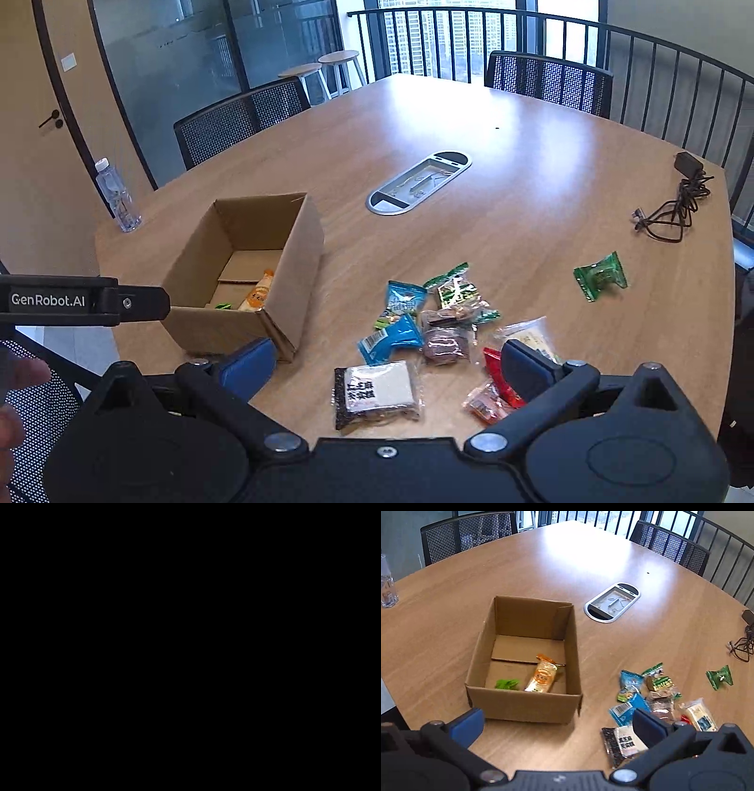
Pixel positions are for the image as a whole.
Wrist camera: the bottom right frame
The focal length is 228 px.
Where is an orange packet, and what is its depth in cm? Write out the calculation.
Pixel: (542, 678)
Edge pixels: (534, 672), (554, 680)
Size in the image = sqrt((554 - 534)**2 + (680 - 672)**2) = 22 px
True size ~ 3.5 cm
Depth = focal length * true size / size in the image = 228 * 3.5 / 22 = 36.3 cm
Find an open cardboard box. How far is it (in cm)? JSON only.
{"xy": [524, 704], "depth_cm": 29.6}
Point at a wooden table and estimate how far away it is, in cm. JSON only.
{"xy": [622, 555], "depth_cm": 86.1}
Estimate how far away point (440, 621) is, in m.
0.485
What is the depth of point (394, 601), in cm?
50.9
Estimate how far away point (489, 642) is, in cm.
39.8
